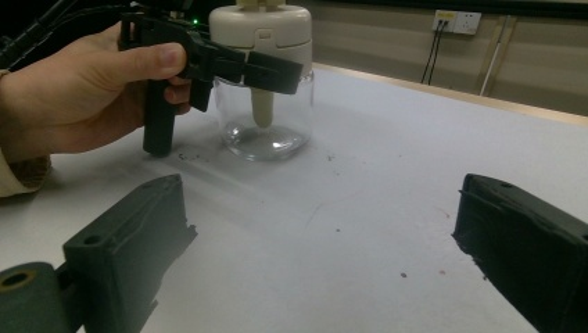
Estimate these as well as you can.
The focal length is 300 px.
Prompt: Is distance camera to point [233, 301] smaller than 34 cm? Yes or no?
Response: Yes

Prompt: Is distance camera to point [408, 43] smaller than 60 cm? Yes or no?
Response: No

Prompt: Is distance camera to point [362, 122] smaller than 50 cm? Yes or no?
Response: Yes

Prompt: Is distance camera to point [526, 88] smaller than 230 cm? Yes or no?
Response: Yes

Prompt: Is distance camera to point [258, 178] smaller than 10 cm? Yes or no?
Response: No

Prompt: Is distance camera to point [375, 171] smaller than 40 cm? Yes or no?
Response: Yes

